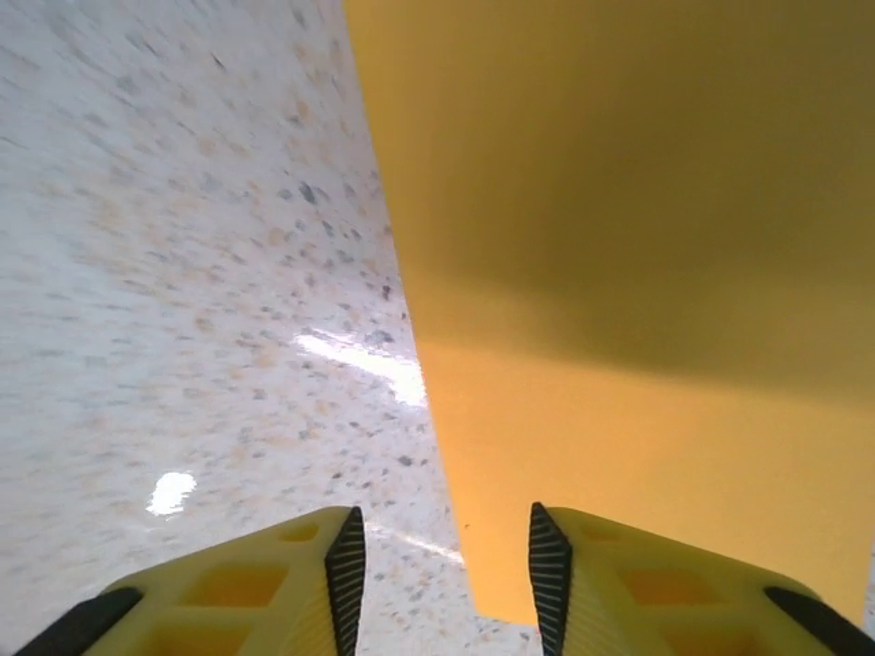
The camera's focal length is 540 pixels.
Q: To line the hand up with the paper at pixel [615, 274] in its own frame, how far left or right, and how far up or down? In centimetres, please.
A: In the gripper's frame, pointing the fingers straight at the paper at pixel [615, 274] calls for a shift of 3.6 centimetres right and 3.4 centimetres up.
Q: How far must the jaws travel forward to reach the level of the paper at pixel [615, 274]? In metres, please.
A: 0.039 metres.
